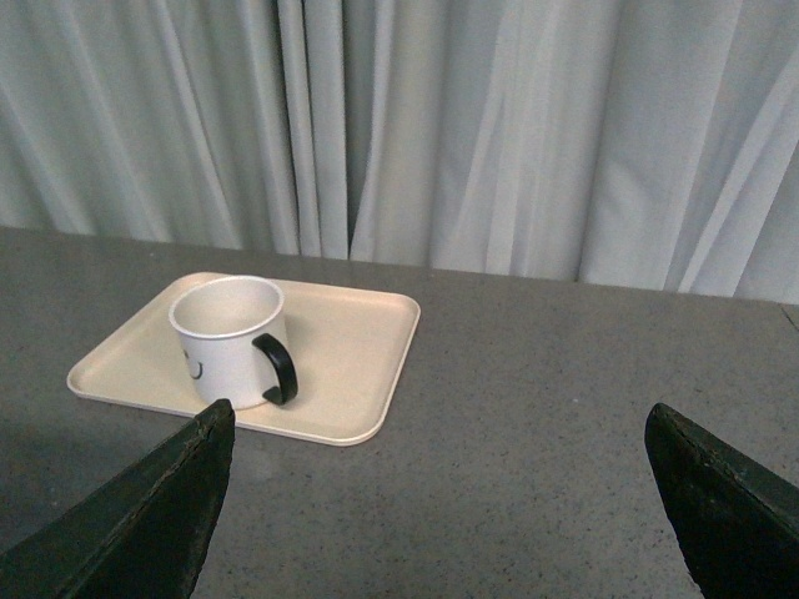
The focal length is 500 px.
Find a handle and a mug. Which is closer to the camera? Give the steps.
Handle: at (267, 343), depth: about 39.3 cm
Mug: at (229, 321), depth: about 46.1 cm
Comparison: 39.3 < 46.1
Closer: handle
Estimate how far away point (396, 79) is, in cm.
53.4
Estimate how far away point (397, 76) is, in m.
0.533
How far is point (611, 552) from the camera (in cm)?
32.5
